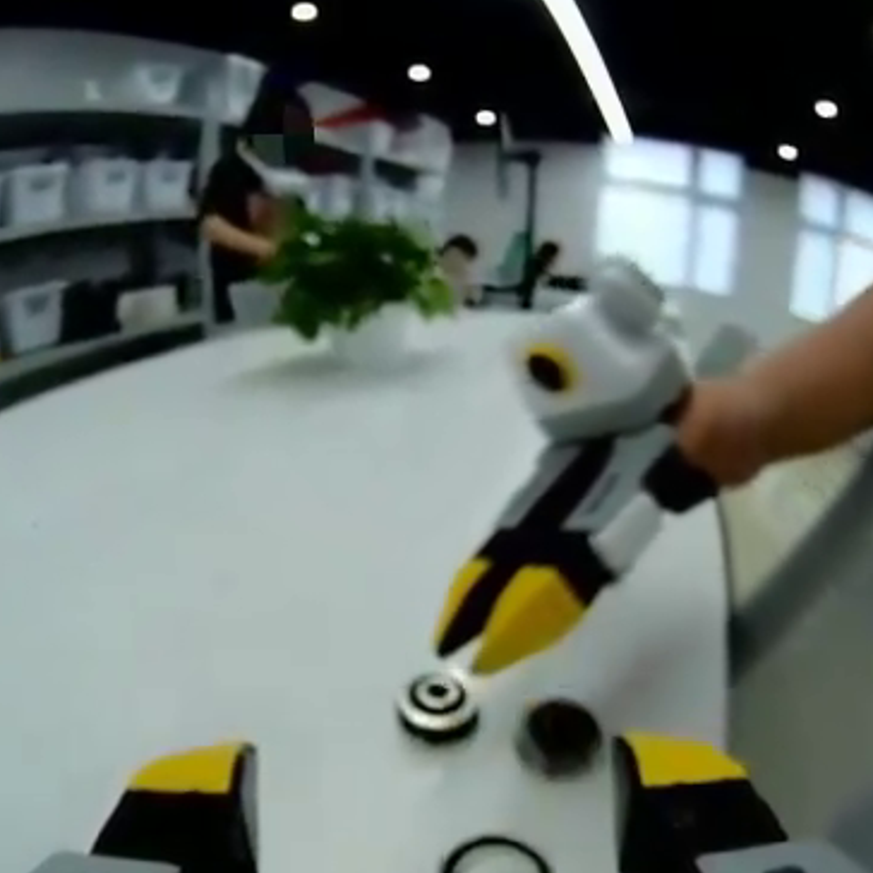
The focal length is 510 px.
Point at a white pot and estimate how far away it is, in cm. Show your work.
Position in the image: (382, 341)
Edges: (339, 357), (412, 326)
Span in pixels = sqrt((412 - 339)^2 + (357 - 326)^2) = 79 px
True span: about 14.7 cm
Depth = focal length * true span / span in pixels = 510 * 14.7 / 79 = 94.9 cm
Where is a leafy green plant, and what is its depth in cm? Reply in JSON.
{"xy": [348, 267], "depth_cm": 76.0}
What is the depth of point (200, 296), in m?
2.606
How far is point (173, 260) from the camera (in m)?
2.466
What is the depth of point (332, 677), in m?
0.278
